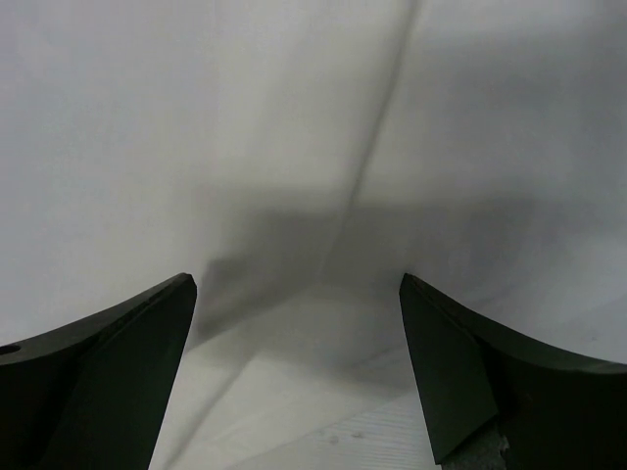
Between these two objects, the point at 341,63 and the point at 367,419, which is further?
the point at 367,419

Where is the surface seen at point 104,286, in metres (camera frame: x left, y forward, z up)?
(0.106, 0.193, -0.023)

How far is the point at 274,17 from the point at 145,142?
0.069m

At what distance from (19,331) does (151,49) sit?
0.197m

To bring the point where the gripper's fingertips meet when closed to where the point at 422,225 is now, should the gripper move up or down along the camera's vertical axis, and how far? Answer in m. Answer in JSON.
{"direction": "up", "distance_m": 0.022}

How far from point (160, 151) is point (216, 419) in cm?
15.9

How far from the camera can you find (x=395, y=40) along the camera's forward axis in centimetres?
11.4

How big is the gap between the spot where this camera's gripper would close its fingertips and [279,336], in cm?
4.4

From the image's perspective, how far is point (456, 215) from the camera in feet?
0.440

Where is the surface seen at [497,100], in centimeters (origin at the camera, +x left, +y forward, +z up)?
(-5.5, 11.4, 4.2)

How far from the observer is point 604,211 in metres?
0.122

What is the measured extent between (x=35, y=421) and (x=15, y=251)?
0.172m

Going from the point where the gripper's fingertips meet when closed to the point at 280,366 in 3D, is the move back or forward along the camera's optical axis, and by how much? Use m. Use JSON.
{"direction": "forward", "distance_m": 0.042}

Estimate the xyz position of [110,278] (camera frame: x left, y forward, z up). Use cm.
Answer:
(10.1, 19.0, -1.9)

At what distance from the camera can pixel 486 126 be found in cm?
11.9

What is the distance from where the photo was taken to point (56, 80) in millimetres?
145

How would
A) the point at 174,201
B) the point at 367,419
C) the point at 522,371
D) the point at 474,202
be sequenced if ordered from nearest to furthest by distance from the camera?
1. the point at 522,371
2. the point at 474,202
3. the point at 174,201
4. the point at 367,419

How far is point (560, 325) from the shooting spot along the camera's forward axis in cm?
14.4

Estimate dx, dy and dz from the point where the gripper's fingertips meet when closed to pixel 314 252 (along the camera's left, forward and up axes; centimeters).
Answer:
(-0.7, 0.5, 1.2)

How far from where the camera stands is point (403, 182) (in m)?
0.133

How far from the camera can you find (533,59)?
0.353 feet

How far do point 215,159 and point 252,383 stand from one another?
0.120 meters

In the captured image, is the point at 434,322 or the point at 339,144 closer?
the point at 434,322

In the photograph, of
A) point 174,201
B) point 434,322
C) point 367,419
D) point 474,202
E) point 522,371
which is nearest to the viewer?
point 522,371

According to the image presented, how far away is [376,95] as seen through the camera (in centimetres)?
12.2

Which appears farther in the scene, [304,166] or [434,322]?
[304,166]

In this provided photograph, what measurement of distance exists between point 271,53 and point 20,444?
11.8 centimetres
